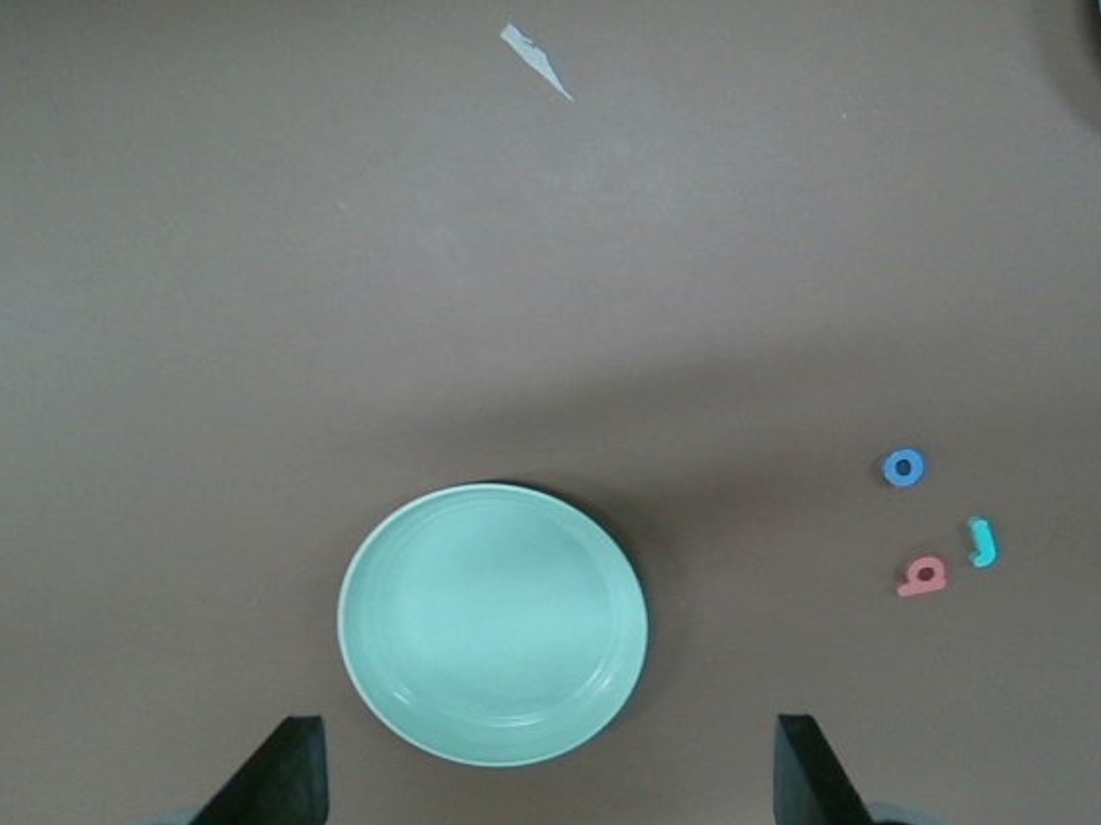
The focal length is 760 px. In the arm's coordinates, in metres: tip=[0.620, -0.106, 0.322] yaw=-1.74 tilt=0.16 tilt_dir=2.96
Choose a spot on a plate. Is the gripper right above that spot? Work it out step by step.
Plate: at (491, 611)
Spot straight below the gripper: (585, 416)
Offset right in the image ≈ -0.065 m
Offset up in the image ≈ -0.130 m
Image right, in the arm's axes = (cos(yaw), sin(yaw)) = (cos(-1.74), sin(-1.74)) = (-0.168, -0.986)
Image up, in the arm's axes = (-sin(yaw), cos(yaw)) = (0.986, -0.168)
Move = offset right · image right + offset up · image up = -0.065 · (-0.168, -0.986) + (-0.130) · (0.986, -0.168) = (-0.117, 0.086) m
New position = tip + move = (0.620, -0.106) + (-0.117, 0.086) = (0.503, -0.020) m
Distance to move = √((-0.117)² + 0.086²) = 0.145 m
Lined up (within 0.02 m)? 0.145 ≥ 0.02, so no
